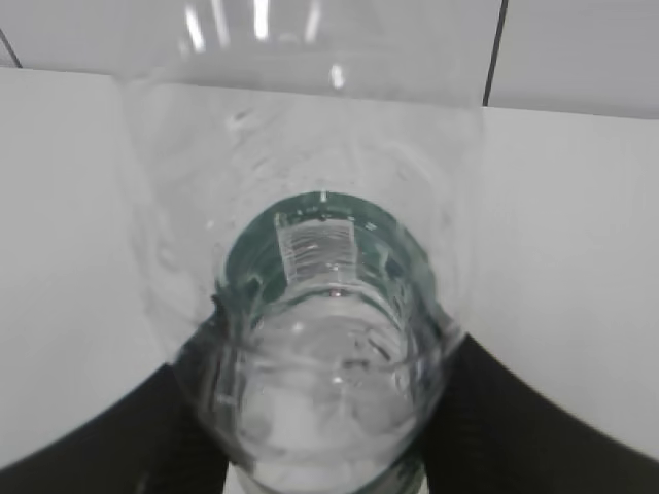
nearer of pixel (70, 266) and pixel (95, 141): pixel (70, 266)
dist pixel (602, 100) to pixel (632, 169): 6.6 cm
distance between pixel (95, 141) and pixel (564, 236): 34.0 cm
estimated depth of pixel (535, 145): 35.1 cm
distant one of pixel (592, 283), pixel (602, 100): pixel (602, 100)
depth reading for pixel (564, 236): 29.7 cm
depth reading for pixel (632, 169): 32.9 cm
